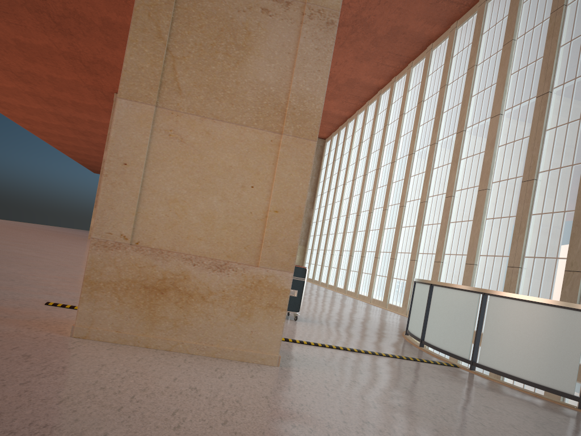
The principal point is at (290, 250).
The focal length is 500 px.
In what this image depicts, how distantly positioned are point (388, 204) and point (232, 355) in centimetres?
2986

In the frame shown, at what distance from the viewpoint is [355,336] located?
1302 cm

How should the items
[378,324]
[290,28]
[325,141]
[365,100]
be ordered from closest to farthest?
[290,28] → [378,324] → [365,100] → [325,141]

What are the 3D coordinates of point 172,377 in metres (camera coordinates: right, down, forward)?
(-1.42, 1.52, 6.02)

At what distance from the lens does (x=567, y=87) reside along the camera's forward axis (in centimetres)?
1889

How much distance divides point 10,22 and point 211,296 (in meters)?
46.4

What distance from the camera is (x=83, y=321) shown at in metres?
7.25

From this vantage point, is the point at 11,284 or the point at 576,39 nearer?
the point at 11,284

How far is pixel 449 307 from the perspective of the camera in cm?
1184

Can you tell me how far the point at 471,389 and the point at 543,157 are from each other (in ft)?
46.6

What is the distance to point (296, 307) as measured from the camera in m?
14.0

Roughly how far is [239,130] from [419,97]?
28.8 meters

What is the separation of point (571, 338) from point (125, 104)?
8345 millimetres

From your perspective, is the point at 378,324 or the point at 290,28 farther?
the point at 378,324

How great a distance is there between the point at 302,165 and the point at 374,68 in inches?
1339

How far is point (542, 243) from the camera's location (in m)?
18.7

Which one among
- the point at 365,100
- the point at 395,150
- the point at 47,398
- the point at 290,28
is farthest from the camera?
the point at 365,100

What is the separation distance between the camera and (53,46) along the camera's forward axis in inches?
1840

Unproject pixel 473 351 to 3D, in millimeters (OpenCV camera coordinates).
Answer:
(3883, 2137, 10654)

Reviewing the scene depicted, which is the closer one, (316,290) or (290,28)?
(290,28)

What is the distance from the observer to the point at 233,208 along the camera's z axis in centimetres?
761

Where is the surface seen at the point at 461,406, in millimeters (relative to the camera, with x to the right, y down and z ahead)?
(2470, 2241, 7250)

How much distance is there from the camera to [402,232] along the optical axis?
107 ft
